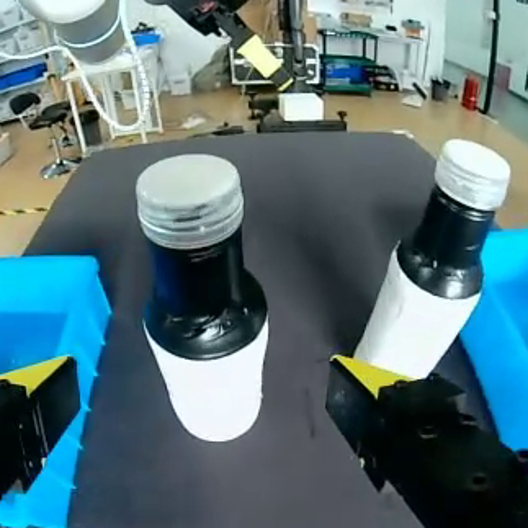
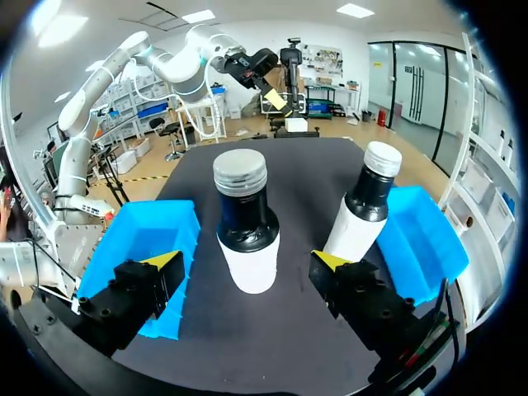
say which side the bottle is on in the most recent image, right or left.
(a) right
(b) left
(a) right
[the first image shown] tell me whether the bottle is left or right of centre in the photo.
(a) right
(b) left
(a) right
